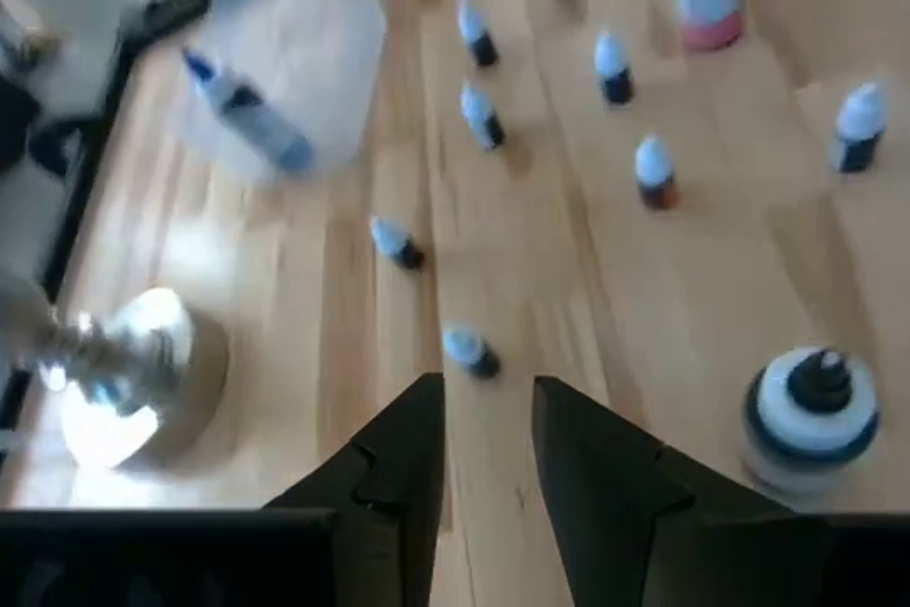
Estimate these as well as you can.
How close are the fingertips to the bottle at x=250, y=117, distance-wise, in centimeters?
The separation between the fingertips and the bottle at x=250, y=117 measures 40.6 centimeters.

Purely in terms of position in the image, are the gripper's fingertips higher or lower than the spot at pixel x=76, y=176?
In the image, the gripper's fingertips appear lower than the spot at pixel x=76, y=176.

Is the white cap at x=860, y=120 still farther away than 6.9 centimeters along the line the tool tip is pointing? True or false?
true

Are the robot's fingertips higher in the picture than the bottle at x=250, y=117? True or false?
False.

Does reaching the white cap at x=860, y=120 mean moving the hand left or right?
In this image, the white cap at x=860, y=120 sits on the gripper's right.

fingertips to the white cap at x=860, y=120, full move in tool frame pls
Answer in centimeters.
In the end effector's own frame, reaching the white cap at x=860, y=120 takes a move of 17.9 centimeters right, 5.2 centimeters up and 16.7 centimeters forward.

